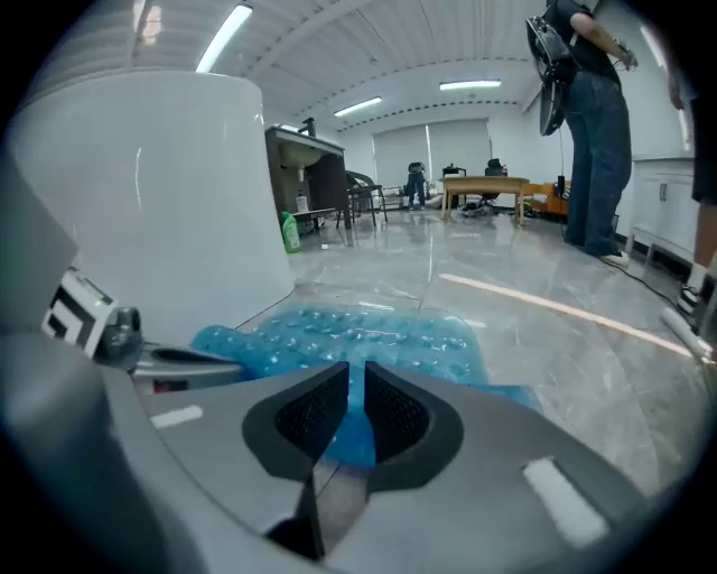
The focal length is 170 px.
Give a pixel on a green bottle, and its distance along the optical axis in centimeters. <291, 232>, 89 cm
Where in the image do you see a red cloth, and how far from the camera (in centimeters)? I don't see a red cloth.
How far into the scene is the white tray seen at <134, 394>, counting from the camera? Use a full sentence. I can't spot any white tray.
Distance from point <322, 238> to point <392, 363>? Use a full sentence. Measured in 3D, the distance from point <392, 363> to point <322, 238> is 118 cm.
